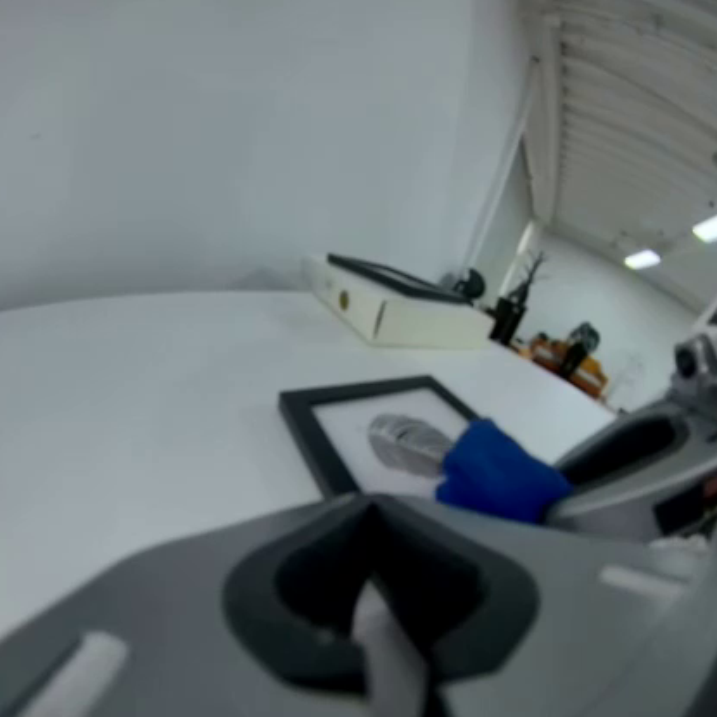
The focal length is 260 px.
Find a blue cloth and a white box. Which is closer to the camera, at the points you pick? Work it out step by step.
Blue cloth: pixel (494, 477), depth ≈ 11.0 cm
White box: pixel (384, 315), depth ≈ 29.2 cm
Compare the depths: 11.0 < 29.2
Closer: blue cloth
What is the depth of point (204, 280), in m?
0.41
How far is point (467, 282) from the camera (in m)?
1.37
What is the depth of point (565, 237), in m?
3.54
